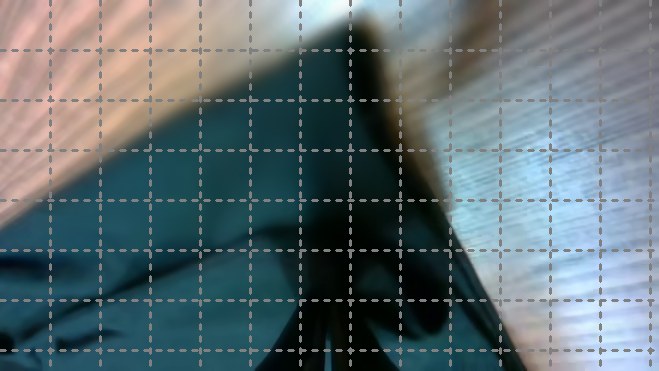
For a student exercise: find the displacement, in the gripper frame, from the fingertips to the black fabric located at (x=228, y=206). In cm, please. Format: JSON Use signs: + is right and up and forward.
{"right_cm": -4.0, "up_cm": 0.6, "forward_cm": 4.8}
